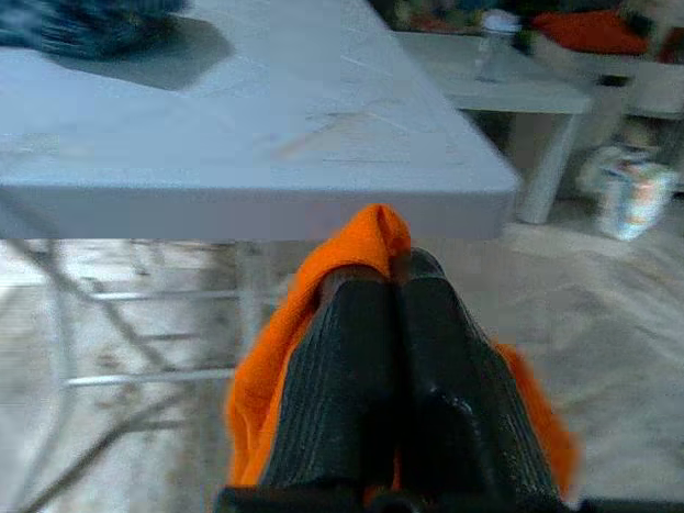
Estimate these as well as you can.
1. From this vantage point, how far off is point [624, 448]?
Maybe 0.924 m.
2. What is the Euclidean distance between point [83, 394] and point [290, 138]?
0.858 m or so.
3. Given 0.2 m, is point [290, 138] nearer the camera than that? True or false?
false
